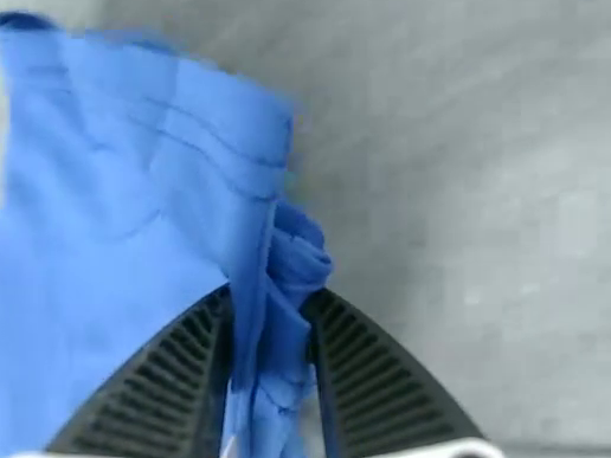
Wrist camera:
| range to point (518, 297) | 17.1 cm. |
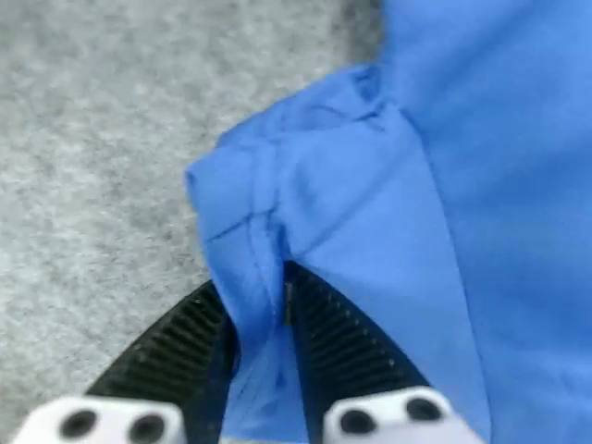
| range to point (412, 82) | 9.4 cm. |
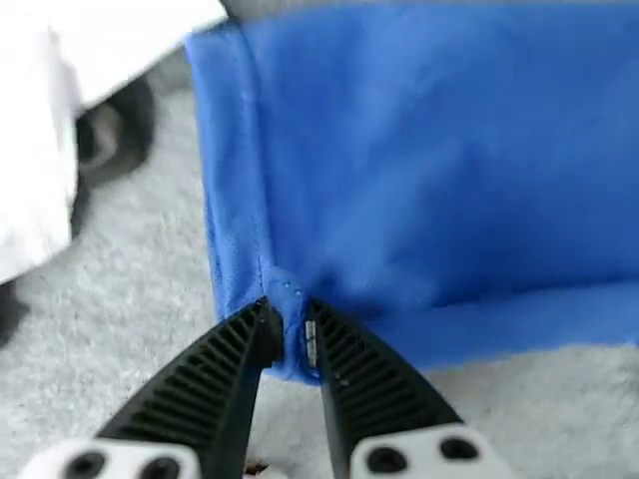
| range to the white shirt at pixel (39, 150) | 17.5 cm. |
